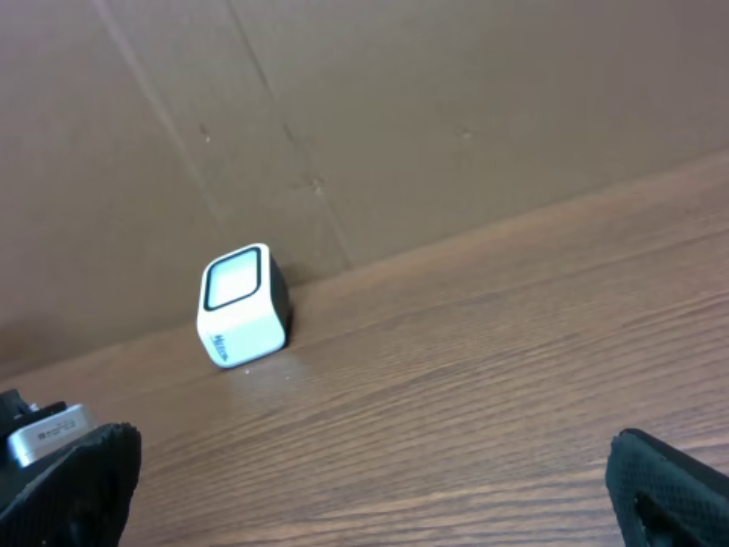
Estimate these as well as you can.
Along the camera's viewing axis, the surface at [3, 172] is 67.0 cm out.
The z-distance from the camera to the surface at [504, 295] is 46.0 cm.
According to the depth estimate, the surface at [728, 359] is 29.9 cm from the camera.
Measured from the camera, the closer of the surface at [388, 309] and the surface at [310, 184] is the surface at [388, 309].
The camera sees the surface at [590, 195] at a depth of 56.4 cm.
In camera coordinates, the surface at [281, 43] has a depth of 54.0 cm.
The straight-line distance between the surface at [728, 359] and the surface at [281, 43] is 50.2 cm.
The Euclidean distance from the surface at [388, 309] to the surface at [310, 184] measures 19.6 cm.
